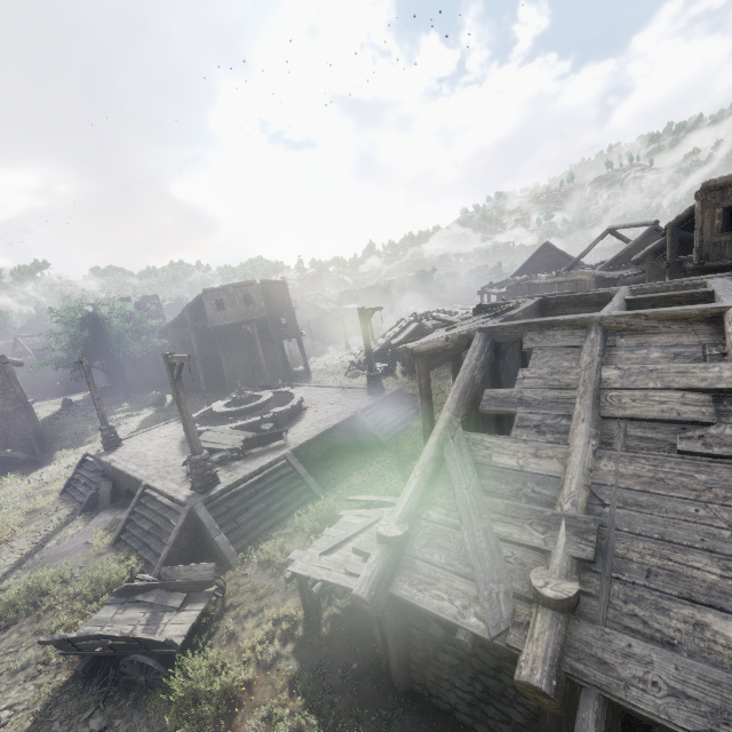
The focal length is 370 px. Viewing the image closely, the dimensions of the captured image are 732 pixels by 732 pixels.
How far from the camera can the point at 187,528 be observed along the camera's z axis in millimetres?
11359

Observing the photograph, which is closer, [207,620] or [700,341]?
[700,341]

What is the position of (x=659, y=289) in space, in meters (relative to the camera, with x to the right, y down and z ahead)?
(8.26, -2.14, 10.30)

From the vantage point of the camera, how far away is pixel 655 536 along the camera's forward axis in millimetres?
4598

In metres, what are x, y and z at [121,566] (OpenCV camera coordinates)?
(-7.72, 6.35, 11.58)

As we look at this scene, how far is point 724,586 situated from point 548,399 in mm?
3391

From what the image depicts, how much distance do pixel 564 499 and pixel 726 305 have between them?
453cm

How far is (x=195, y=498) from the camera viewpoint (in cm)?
1202

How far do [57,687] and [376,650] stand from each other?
23.7 feet

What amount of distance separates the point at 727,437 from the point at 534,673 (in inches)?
158

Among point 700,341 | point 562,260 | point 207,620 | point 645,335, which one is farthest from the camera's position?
point 562,260

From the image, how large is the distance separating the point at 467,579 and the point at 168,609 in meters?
7.59

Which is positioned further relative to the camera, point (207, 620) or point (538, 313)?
point (538, 313)

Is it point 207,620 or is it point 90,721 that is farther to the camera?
point 207,620

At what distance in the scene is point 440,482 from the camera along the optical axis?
6.64 metres

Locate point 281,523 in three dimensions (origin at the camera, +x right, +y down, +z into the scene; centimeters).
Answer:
(-283, 529, 1232)

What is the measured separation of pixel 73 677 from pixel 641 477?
12.1 m

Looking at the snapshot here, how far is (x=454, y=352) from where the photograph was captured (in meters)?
12.0

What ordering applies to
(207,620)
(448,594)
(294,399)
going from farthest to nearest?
(294,399) > (207,620) > (448,594)

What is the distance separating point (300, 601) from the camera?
9125mm

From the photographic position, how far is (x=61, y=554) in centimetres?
1309

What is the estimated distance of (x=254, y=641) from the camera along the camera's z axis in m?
8.16

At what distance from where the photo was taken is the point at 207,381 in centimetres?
3847
